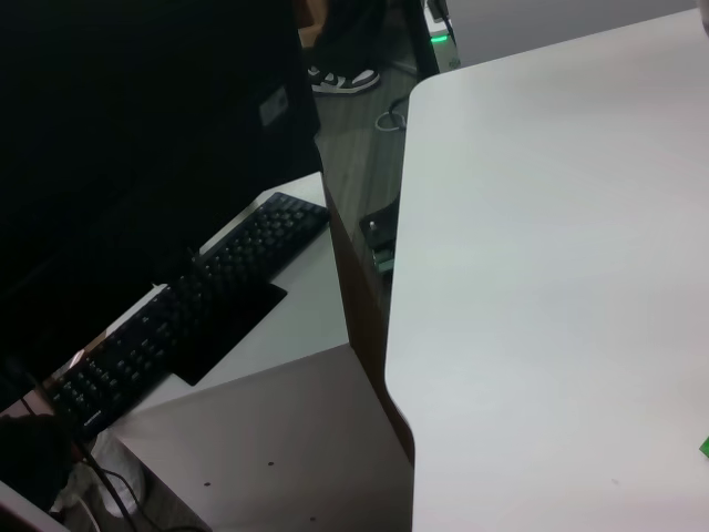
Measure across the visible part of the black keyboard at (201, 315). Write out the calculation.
Actual size ≈ 40.7 cm
Opposite edges: (72, 427), (325, 209)
Size in the image = √((325 - 72)² + (427 - 209)²) = 334 px
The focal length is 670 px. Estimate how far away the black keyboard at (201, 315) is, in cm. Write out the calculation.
Distance from the camera = focal length · actual size / size in the image = 670 · 40.7 / 334 = 81.6 cm
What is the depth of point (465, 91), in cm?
65.8
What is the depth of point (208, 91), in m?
0.724
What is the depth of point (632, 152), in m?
0.522
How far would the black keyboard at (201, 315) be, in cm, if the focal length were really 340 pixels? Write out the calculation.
Distance from the camera = focal length · actual size / size in the image = 340 · 40.7 / 334 = 41.4 cm
